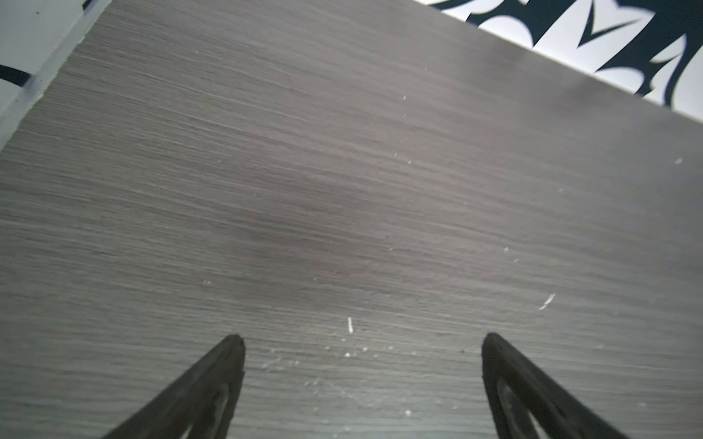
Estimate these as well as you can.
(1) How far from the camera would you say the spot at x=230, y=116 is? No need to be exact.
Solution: 209 mm
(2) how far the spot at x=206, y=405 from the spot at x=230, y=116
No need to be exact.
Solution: 197 mm
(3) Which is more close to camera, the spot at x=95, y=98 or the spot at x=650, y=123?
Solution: the spot at x=95, y=98
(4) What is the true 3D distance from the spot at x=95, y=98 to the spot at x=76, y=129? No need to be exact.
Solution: 27 mm
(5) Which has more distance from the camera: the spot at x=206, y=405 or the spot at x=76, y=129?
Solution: the spot at x=76, y=129
